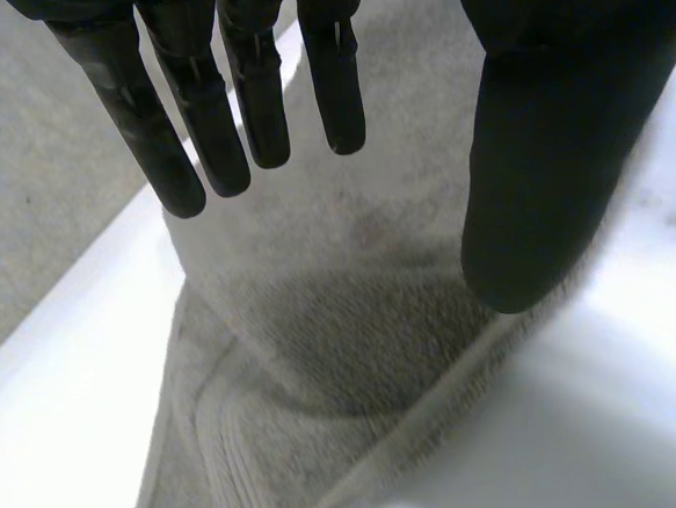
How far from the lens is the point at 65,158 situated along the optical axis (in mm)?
627

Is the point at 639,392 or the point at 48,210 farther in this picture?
the point at 48,210

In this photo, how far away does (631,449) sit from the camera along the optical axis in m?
0.185

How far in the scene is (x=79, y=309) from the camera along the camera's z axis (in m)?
0.510

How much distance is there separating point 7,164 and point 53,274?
0.532ft

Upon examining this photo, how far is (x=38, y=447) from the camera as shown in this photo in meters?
0.362

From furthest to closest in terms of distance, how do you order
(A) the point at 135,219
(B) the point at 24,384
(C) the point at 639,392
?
(A) the point at 135,219
(B) the point at 24,384
(C) the point at 639,392

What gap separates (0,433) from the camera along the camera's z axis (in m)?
0.426

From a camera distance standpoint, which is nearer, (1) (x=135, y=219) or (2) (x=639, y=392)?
(2) (x=639, y=392)

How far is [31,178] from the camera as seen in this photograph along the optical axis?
0.610m

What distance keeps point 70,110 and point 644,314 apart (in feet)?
2.275

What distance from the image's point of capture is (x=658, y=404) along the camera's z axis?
0.625 ft

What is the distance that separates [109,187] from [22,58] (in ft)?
0.632

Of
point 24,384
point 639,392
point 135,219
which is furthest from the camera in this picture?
point 135,219

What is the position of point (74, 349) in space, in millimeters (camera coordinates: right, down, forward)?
(-260, 95, 442)

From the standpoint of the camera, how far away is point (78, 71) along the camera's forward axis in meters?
0.614

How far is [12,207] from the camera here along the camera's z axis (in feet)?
1.980

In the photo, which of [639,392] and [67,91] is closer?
[639,392]

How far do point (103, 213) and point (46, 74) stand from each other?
19.9 cm

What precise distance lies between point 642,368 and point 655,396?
12mm

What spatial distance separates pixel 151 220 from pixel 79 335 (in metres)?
0.160

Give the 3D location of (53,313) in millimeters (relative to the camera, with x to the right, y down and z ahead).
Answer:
(-357, 75, 561)

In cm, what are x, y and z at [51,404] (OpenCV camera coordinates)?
(-25.5, 13.4, 39.8)
